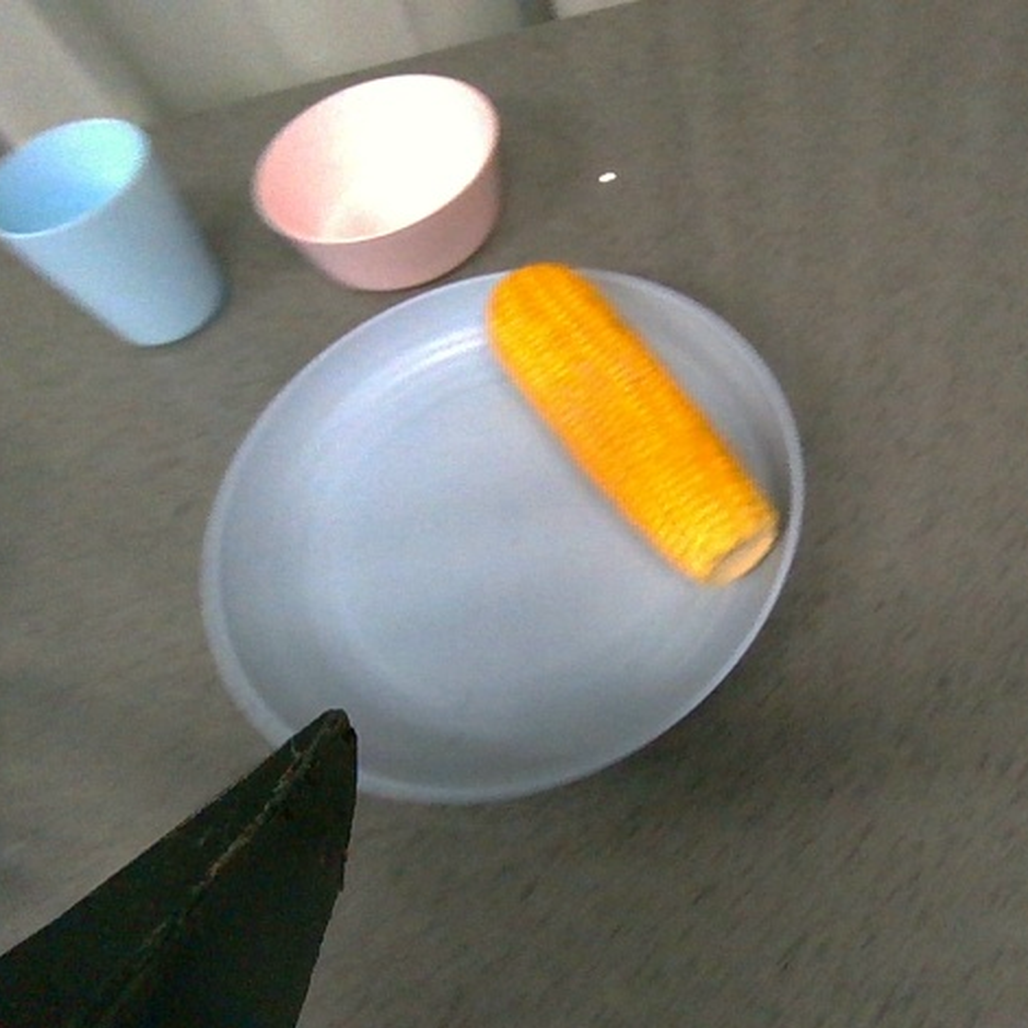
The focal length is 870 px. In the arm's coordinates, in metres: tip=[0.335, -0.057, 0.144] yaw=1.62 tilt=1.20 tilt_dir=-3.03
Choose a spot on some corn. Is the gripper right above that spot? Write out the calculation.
Corn: pixel (580, 366)
Where the gripper would land: (767, 1020)
Error right in the picture ≈ -0.049 m
Error up in the picture ≈ 0.202 m
Picture right, in the arm's axes = (cos(yaw), sin(yaw)) = (cos(1.62), sin(1.62)) = (-0.049, 0.999)
Picture up, in the arm's axes = (-sin(yaw), cos(yaw)) = (-0.999, -0.049)
Move = error right * picture right + error up * picture up = -0.049 * (-0.049, 0.999) + 0.202 * (-0.999, -0.049) = (-0.199, -0.059) m
Target = tip + move = (0.335, -0.057) + (-0.199, -0.059) = (0.136, -0.116) m
Distance to move = sqrt((-0.199)^2 + (-0.059)^2) = 0.208 m
Lined up (within 0.02 m)? 0.208 >= 0.02, so no
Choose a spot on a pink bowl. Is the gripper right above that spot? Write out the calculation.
Pink bowl: pixel (381, 180)
Where the gripper would land: (767, 1020)
Error right in the picture ≈ -0.170 m
Error up in the picture ≈ 0.386 m
Picture right, in the arm's axes = (cos(yaw), sin(yaw)) = (cos(1.62), sin(1.62)) = (-0.049, 0.999)
Picture up, in the arm's axes = (-sin(yaw), cos(yaw)) = (-0.999, -0.049)
Move = error right * picture right + error up * picture up = -0.170 * (-0.049, 0.999) + 0.386 * (-0.999, -0.049) = (-0.377, -0.189) m
Target = tip + move = (0.335, -0.057) + (-0.377, -0.189) = (-0.042, -0.246) m
Distance to move = sqrt((-0.377)^2 + (-0.189)^2) = 0.422 m
Lined up (within 0.02 m)? 0.422 >= 0.02, so no
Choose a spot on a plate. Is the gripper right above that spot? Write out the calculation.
Plate: pixel (418, 569)
Where the gripper would land: (767, 1020)
Error right in the picture ≈ -0.122 m
Error up in the picture ≈ 0.153 m
Picture right, in the arm's axes = (cos(yaw), sin(yaw)) = (cos(1.62), sin(1.62)) = (-0.049, 0.999)
Picture up, in the arm's axes = (-sin(yaw), cos(yaw)) = (-0.999, -0.049)
Move = error right * picture right + error up * picture up = -0.122 * (-0.049, 0.999) + 0.153 * (-0.999, -0.049) = (-0.147, -0.129) m
Target = tip + move = (0.335, -0.057) + (-0.147, -0.129) = (0.188, -0.186) m
Distance to move = sqrt((-0.147)^2 + (-0.129)^2) = 0.196 m
Lined up (within 0.02 m)? 0.196 >= 0.02, so no
